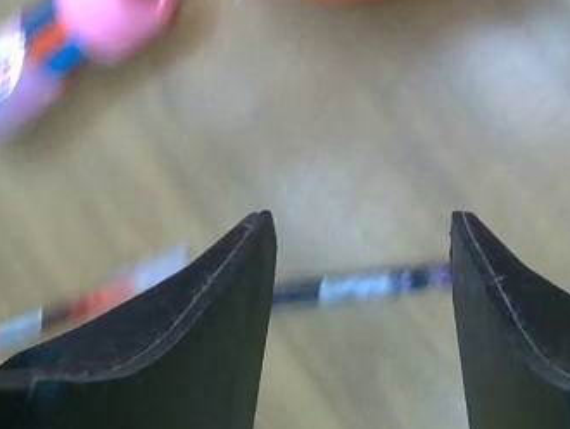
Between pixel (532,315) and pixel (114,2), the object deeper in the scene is pixel (114,2).
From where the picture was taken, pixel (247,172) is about 31.3 cm away.
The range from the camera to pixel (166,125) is 33.0 cm.
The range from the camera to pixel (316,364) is 30.4 cm.
